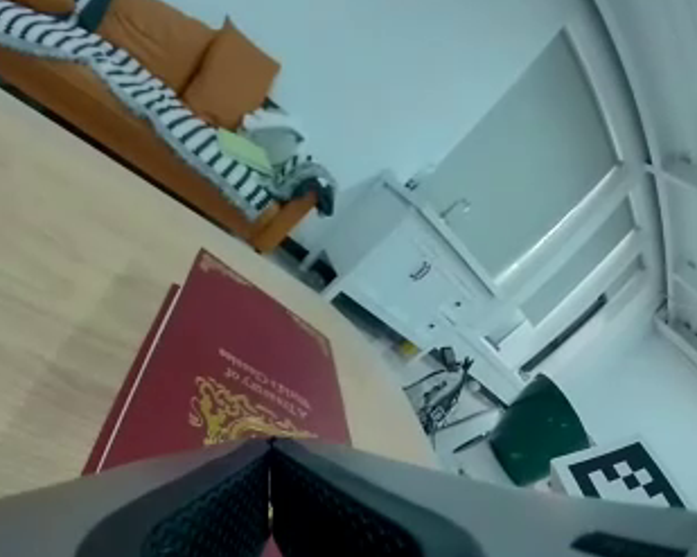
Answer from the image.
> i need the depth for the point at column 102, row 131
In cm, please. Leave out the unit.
93.4
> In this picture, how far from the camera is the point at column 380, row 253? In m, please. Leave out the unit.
1.828
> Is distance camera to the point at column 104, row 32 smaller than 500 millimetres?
no
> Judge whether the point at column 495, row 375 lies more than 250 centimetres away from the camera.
yes
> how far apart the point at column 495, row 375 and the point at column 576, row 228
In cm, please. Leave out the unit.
174.1
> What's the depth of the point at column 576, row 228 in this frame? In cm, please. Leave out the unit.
289.1
